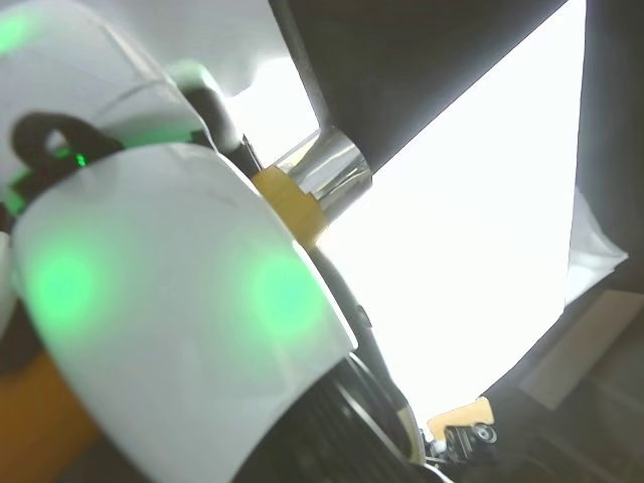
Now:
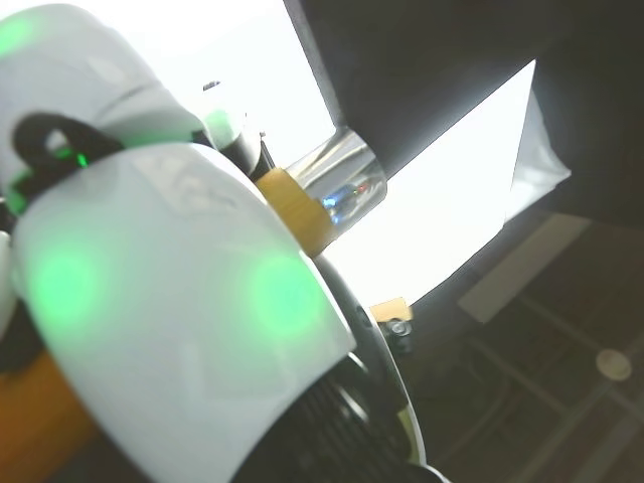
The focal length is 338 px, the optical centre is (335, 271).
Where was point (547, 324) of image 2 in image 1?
[632, 410]
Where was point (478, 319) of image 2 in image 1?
[545, 405]
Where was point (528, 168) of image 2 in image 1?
[583, 254]
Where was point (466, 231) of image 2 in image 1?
[527, 319]
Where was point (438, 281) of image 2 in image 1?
[503, 370]
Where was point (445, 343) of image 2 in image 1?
[509, 433]
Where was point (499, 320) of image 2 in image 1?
[569, 405]
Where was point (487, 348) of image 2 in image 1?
[561, 439]
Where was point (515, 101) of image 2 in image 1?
[561, 198]
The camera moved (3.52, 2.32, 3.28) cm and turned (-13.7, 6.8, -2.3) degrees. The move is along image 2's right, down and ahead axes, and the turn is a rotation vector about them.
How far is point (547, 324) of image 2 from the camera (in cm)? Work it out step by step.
In image 1: (632, 410)
Lens distortion: too large to triangulate
Estimated depth: about 183.0 cm
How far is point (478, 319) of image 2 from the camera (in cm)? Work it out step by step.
In image 1: (545, 405)
Lens distortion: too large to triangulate
Estimated depth: about 193.6 cm
